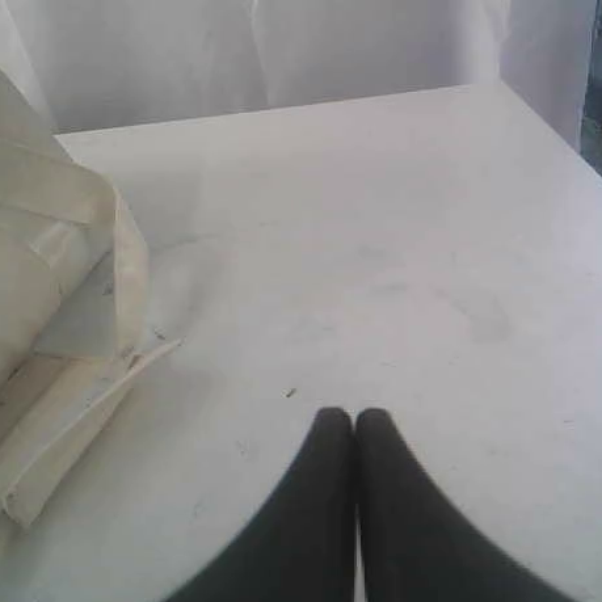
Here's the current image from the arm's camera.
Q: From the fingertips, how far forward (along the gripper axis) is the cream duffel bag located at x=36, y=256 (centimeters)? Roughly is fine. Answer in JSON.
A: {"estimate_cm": 27}
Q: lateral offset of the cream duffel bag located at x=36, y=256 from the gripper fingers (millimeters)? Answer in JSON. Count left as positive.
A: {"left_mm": 182}
